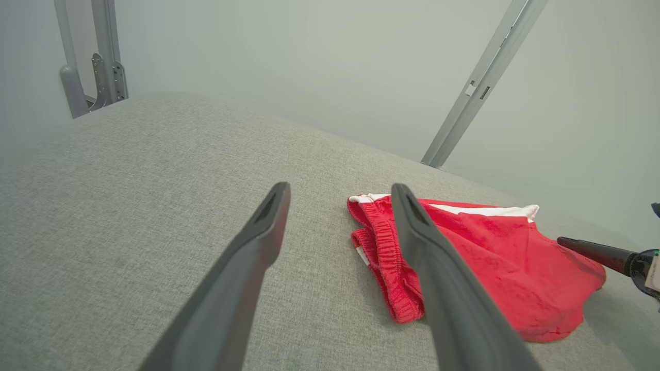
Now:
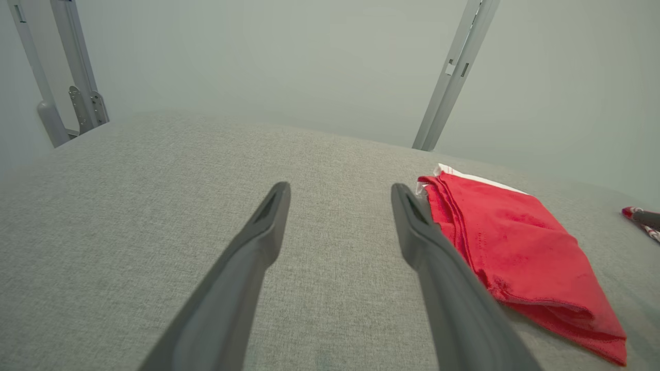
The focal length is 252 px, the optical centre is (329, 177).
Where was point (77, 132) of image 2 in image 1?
[94, 99]
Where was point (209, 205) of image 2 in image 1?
[227, 197]
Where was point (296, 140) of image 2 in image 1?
[314, 142]
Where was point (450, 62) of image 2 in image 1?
[472, 83]
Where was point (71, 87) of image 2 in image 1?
[94, 54]
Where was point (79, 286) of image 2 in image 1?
[97, 262]
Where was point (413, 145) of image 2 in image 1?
[423, 159]
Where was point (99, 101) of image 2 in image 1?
[120, 72]
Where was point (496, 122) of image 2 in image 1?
[508, 148]
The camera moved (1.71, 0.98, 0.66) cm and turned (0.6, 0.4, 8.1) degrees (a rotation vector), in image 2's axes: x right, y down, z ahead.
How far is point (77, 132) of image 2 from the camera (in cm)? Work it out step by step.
Match in image 1: (94, 99)
Lens distortion: too large to triangulate
Depth by eye ≈ 80.9 cm
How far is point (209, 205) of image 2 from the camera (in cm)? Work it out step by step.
Match in image 1: (227, 197)
Lens distortion: small
Without the rotation = (227, 197) rotated by (-0.6, -0.4, -8.1) degrees = (229, 214)
Shift in x = 229 − 209 = 20 px
Pixels from centre = 229 − 329 = -100 px
Depth = (focal length × move right − pixels from centre × move ahead) ÷ shift = (252 × 1.71 − (-100) × 0.66) ÷ 20 = (430.92 − (-66)) ÷ 20 = 496.92 ÷ 20 = 24.8 cm
